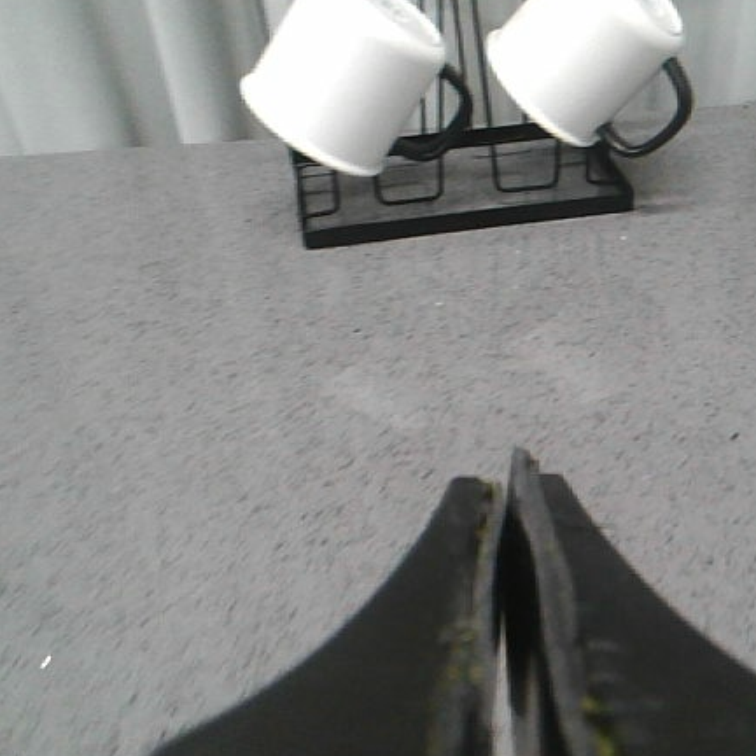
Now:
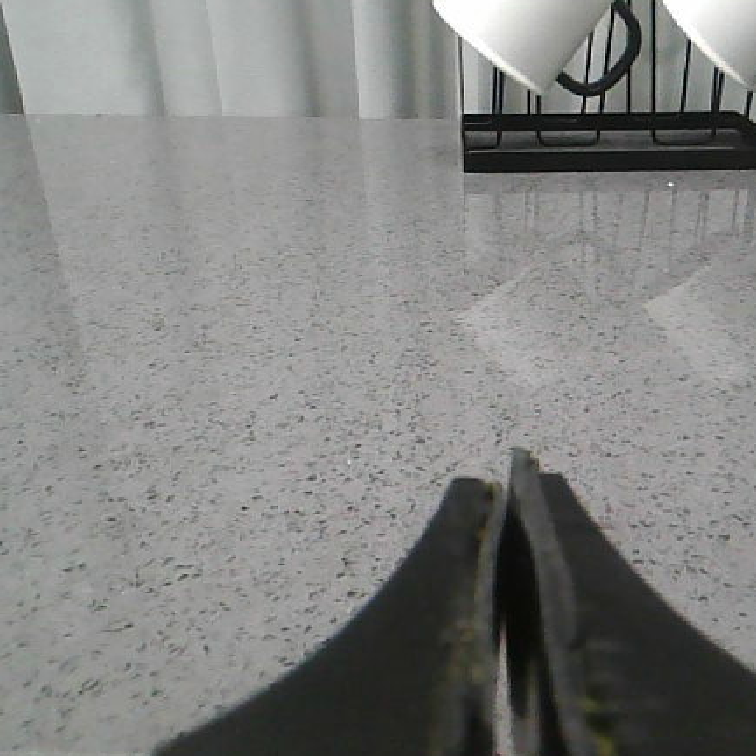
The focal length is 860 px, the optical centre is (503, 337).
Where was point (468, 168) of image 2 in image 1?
[309, 244]
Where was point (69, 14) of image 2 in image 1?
out of view
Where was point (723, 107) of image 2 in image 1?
hidden
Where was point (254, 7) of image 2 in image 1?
[40, 37]
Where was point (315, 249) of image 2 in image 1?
[147, 418]
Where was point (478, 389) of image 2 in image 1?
hidden
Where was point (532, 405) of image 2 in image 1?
hidden
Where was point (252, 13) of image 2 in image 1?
[39, 43]
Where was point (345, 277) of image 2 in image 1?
[182, 469]
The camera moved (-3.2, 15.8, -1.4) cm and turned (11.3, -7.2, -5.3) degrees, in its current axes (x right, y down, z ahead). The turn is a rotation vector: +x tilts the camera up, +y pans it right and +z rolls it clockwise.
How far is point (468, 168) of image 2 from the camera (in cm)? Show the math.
Same point in image 1: (309, 244)
Lens distortion: small
Corrected for the turn = (309, 244) rotated by (-11.3, 7.2, 5.3) degrees = (422, 402)
Parallax in y = 402 - 168 = 234 px
Pixels from centre = 402 - 337 = 65 px
Depth = (focal length * move down - pixels from centre * move ahead) / parallax = (860 * 15.8 - 65 * (-1.4)) / 234 = (13588 - (-91)) / 234 = 13679 / 234 = 58.5 cm
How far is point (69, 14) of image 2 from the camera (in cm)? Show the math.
Same point in image 1: out of view, so can't triangulate
Estimated depth ~ 71.1 cm
